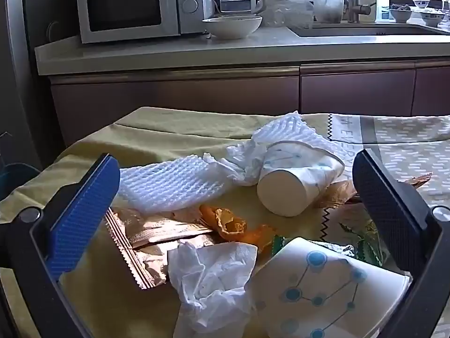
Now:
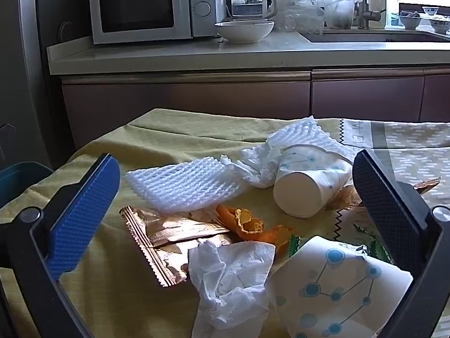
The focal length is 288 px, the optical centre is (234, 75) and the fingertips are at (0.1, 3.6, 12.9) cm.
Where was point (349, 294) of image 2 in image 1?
[332, 299]
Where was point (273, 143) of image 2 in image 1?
[259, 140]
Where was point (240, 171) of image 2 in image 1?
[223, 169]
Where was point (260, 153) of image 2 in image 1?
[245, 150]
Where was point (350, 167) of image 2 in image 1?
[340, 165]
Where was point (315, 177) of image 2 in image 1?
[300, 175]
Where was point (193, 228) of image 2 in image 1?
[174, 229]
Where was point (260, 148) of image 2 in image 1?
[245, 145]
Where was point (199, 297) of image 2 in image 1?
[179, 299]
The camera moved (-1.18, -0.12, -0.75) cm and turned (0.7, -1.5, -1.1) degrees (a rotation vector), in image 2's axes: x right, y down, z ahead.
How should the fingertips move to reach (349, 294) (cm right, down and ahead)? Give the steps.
Same point in image 1: (332, 299)
Lens distortion: too large to triangulate
Estimated depth ≈ 12.0 cm
Right of the camera ≈ 6.6 cm
Down from the camera ≈ 12.6 cm
Offset = (right, down, depth) - fingertips = (6.6, 12.6, 12.0) - (0.1, 3.6, 12.9) = (6.5, 9.0, -0.9) cm
Between the fingers? no
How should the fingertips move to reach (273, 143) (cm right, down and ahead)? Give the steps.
Same point in image 1: (259, 140)
Lens distortion: small
Without the rotation = (259, 140) rotated by (-0.7, 1.5, 1.1) degrees = (265, 144)
Shift in x = 265 - 273 = -8 px, too small to triangulate
Estimated depth ≈ 36.3 cm
Right of the camera ≈ 5.1 cm
Down from the camera ≈ 8.9 cm
Offset = (right, down, depth) - fingertips = (5.1, 8.9, 36.3) - (0.1, 3.6, 12.9) = (5.0, 5.3, 23.4) cm
Between the fingers? no
